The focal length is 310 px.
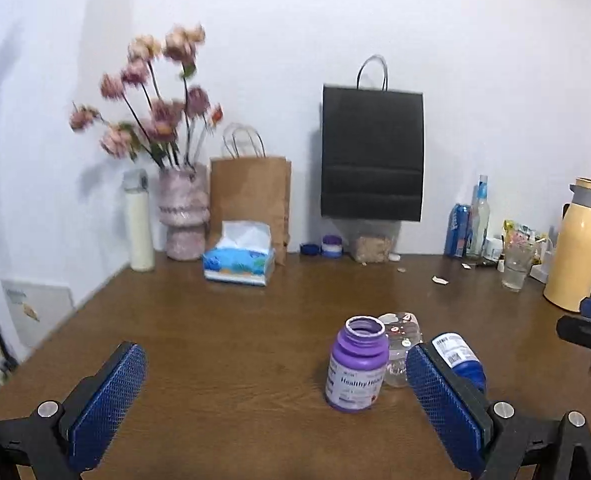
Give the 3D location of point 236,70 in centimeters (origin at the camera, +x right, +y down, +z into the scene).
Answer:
(-15.3, -46.0, 73.4)

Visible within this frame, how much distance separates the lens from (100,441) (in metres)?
0.060

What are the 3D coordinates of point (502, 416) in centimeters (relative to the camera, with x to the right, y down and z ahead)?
(5.8, 4.6, 5.9)

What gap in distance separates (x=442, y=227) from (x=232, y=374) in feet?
2.591

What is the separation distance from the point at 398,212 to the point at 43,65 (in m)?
1.215

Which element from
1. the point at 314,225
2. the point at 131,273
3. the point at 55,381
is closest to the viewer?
the point at 55,381

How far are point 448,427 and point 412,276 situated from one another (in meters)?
0.692

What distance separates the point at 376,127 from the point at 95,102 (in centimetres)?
80.2

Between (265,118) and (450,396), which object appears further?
(265,118)

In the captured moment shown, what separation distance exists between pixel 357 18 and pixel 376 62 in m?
0.149

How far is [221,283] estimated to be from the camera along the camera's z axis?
0.631 meters

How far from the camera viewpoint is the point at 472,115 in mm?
801

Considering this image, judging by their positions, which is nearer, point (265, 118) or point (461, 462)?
point (461, 462)

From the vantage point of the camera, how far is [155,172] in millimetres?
778

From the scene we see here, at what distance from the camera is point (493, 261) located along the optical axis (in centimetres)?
82.8

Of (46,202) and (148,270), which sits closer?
(148,270)

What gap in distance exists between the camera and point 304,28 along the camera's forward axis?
0.711 metres

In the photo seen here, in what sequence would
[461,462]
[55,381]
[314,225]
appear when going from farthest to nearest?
[314,225], [55,381], [461,462]

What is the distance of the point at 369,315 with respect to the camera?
0.529 metres

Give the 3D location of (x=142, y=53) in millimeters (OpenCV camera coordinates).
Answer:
(-317, -407, 512)

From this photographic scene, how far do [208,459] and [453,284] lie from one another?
654 mm

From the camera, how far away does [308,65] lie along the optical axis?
74.3 cm

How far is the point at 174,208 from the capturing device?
0.705m
